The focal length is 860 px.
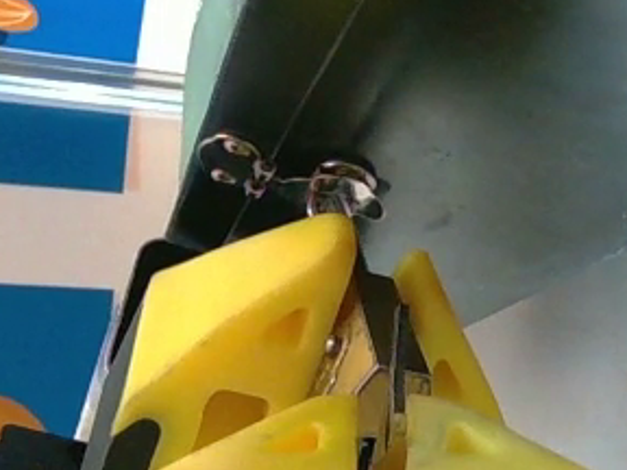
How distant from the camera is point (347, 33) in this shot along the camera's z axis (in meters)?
0.127

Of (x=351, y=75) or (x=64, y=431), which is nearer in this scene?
(x=351, y=75)

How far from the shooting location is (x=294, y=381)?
11.8 cm

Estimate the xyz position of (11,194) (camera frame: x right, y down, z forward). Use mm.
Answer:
(-306, -43, 893)

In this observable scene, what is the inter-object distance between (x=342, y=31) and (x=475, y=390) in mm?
56

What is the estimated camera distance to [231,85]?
145 millimetres

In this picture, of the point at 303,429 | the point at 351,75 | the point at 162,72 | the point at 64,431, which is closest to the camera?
the point at 303,429

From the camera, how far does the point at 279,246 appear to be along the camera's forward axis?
12.6 cm

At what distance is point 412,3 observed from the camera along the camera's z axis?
11.7cm

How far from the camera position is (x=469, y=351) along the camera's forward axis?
124mm

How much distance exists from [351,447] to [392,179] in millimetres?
86

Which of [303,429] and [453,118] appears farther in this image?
[453,118]

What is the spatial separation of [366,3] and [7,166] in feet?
2.785

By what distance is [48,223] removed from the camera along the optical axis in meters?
0.892

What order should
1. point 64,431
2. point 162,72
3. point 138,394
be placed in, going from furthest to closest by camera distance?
point 162,72
point 64,431
point 138,394

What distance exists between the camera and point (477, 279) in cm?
19.8

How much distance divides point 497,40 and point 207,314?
56 mm

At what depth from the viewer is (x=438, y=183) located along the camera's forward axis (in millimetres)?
161

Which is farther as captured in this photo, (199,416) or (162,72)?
(162,72)

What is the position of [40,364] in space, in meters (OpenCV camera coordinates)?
(-0.254, 0.119, 0.835)

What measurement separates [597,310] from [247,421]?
0.165 metres

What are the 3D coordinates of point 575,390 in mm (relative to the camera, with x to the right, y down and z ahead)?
(81, 48, 266)

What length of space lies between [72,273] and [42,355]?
0.086 m
